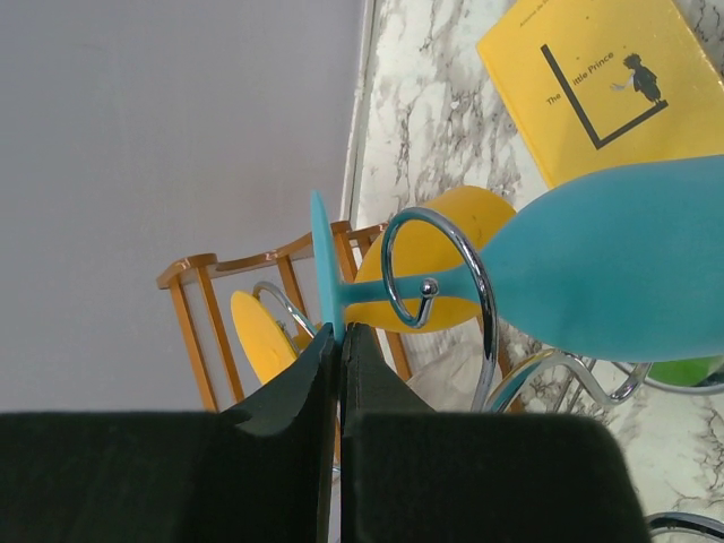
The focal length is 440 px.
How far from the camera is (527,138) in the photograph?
16.92 inches

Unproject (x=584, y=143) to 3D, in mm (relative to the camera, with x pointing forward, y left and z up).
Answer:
(391, -194, 119)

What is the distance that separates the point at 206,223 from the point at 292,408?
537 millimetres

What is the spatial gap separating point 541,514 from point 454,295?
5.33 inches

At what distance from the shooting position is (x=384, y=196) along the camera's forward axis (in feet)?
2.043

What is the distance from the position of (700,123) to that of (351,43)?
1.414 feet

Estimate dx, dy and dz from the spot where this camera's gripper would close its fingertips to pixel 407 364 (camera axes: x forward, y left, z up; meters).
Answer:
(0.500, -0.068, -0.109)

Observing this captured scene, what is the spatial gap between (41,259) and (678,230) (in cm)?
54.9

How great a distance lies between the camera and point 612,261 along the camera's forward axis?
0.144m

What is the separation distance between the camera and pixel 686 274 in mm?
141

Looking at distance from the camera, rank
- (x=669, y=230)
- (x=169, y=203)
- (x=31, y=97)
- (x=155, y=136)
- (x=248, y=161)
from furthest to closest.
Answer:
(x=248, y=161)
(x=169, y=203)
(x=155, y=136)
(x=31, y=97)
(x=669, y=230)

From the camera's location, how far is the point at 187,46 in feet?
1.549

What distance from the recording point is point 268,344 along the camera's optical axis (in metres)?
0.226

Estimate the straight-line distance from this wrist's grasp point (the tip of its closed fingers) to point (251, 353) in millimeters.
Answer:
120

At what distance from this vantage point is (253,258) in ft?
1.670

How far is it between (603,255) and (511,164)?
0.346 meters

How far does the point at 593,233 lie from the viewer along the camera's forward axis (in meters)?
0.148

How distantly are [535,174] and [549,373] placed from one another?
0.215 meters

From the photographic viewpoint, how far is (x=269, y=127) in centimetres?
57.3

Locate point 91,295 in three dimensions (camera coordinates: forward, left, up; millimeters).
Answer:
(511, 320, -21)

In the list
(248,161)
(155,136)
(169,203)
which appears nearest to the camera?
(155,136)

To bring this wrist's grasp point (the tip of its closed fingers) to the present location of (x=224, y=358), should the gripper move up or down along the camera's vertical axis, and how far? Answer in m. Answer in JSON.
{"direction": "down", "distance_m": 0.054}

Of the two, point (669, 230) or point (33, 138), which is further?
point (33, 138)

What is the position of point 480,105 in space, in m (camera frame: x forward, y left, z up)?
(0.478, -0.123, 0.186)

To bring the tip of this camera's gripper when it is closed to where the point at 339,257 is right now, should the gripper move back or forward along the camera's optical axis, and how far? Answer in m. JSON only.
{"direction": "forward", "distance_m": 0.308}

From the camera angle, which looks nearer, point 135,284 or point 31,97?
point 31,97

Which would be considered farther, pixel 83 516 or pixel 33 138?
pixel 33 138
